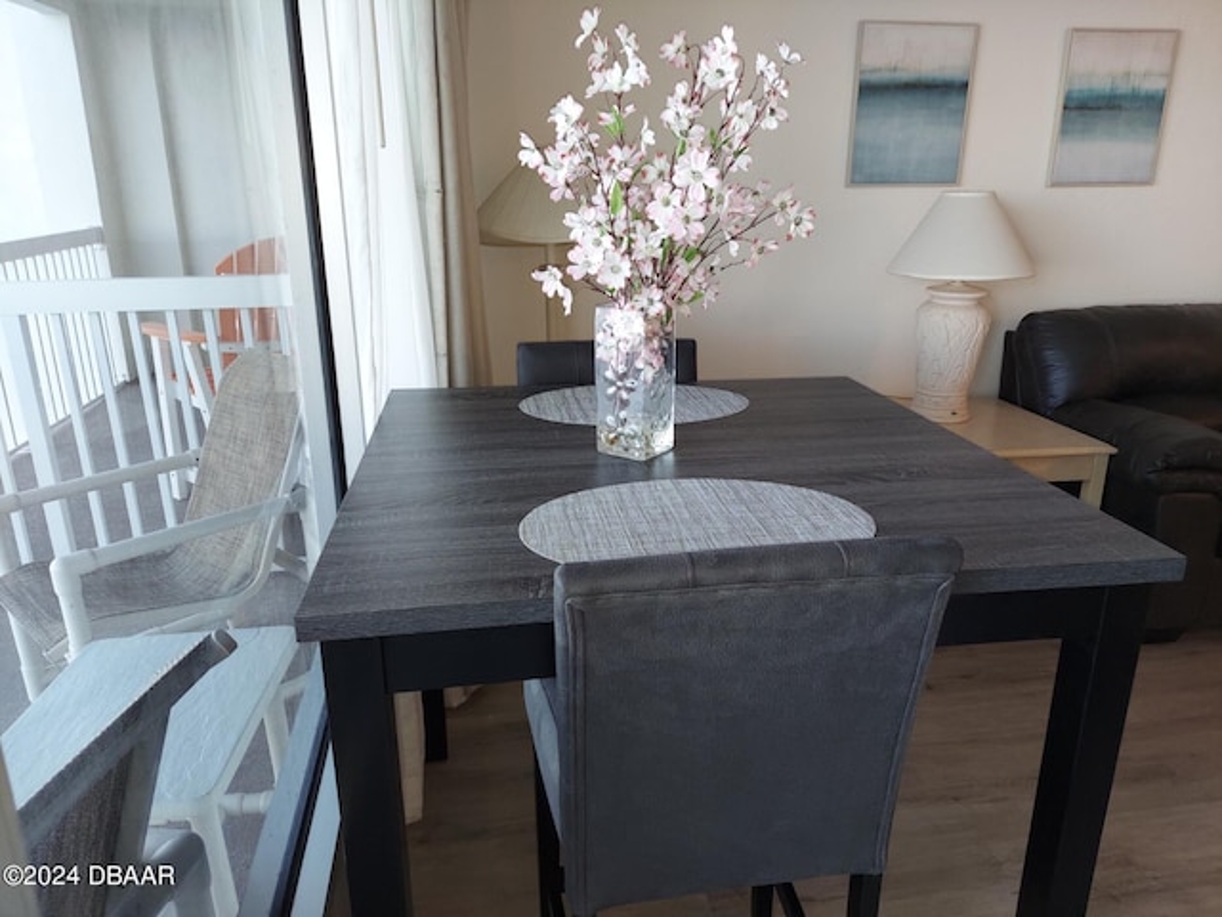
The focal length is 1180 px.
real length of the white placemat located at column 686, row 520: 0.45m
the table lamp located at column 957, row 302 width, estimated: 0.35m
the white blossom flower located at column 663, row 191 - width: 0.45m
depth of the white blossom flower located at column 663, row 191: 1.55m
